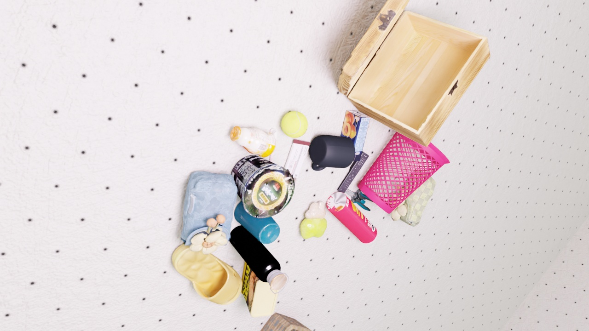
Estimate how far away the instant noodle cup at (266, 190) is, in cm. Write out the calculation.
Opposite edges: (258, 156), (258, 218)
Real size parallel to the image plane ≈ 14.9 cm
Size in the image = 218 − 156 = 62 px
Focal length ≈ 420 px
Depth = focal length × real size / size in the image = 420 × 14.9 / 62 = 100.9 cm
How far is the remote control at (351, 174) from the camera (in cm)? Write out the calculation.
Opposite edges: (364, 152), (339, 191)
Real size parallel to the image plane ≈ 13.8 cm
Size in the image = √((364 − 339)² + (191 − 152)²) = 46 px
Depth = focal length × real size / size in the image = 420 × 13.8 / 46 = 126.0 cm
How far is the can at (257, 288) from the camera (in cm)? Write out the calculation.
Opposite edges: (244, 262), (268, 316)
Real size parallel to the image plane ≈ 16.0 cm
Size in the image = √((268 − 244)² + (316 − 262)²) = 59 px
Depth = focal length × real size / size in the image = 420 × 16.0 / 59 = 113.9 cm
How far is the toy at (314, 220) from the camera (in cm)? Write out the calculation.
Opposite edges: (313, 202), (313, 237)
Real size parallel to the image plane ≈ 10.2 cm
Size in the image = 237 − 202 = 35 px
Depth = focal length × real size / size in the image = 420 × 10.2 / 35 = 122.4 cm
